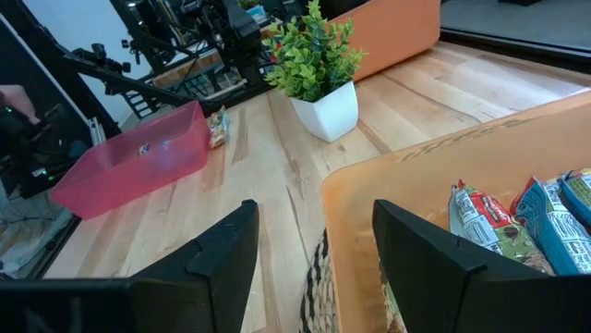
Ignoring left-right and up-down, how far ahead of the fingers along the gripper's axis is the pale orange tray at pixel (405, 185)? A rough figure will do. That'd be 120 mm.
Give the lateral move that would center the gripper on the pale orange tray at pixel (405, 185). A rough figure will do. 78 mm to the right.
